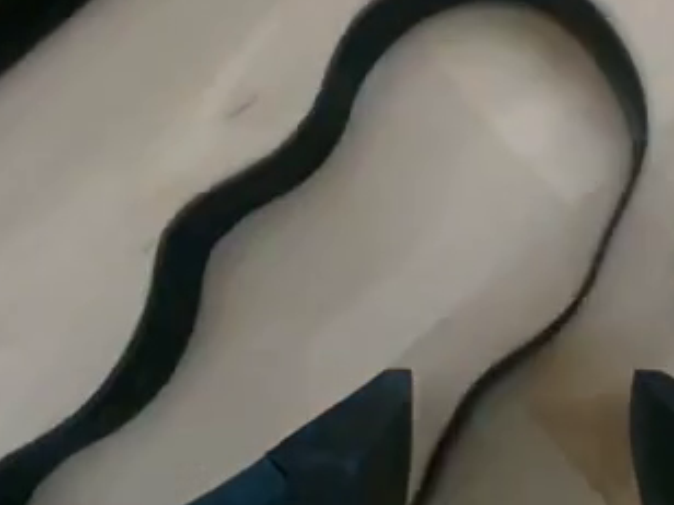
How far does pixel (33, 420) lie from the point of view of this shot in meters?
0.141 m.
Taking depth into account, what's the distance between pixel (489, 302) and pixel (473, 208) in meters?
0.017 m.
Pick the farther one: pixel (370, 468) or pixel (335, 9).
Pixel (335, 9).
